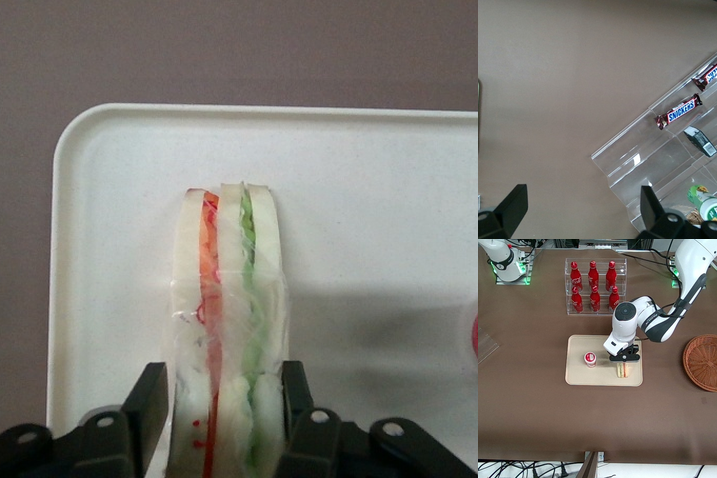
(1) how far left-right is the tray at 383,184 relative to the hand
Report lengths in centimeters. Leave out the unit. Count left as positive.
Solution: -8.5
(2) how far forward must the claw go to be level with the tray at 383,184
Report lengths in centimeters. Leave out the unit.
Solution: 7.0
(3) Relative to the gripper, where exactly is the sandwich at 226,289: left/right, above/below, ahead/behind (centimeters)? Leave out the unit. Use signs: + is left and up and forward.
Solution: [-0.4, +3.4, -1.0]
